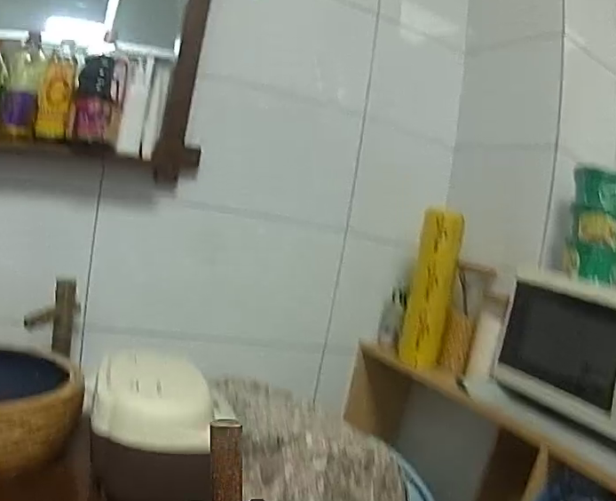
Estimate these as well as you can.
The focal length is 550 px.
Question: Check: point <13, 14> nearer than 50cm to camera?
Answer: no

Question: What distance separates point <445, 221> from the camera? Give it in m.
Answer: about 1.222m

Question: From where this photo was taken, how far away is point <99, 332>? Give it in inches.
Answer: about 44.2in

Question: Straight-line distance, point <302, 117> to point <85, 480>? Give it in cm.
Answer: about 92.7cm

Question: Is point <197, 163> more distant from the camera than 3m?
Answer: no

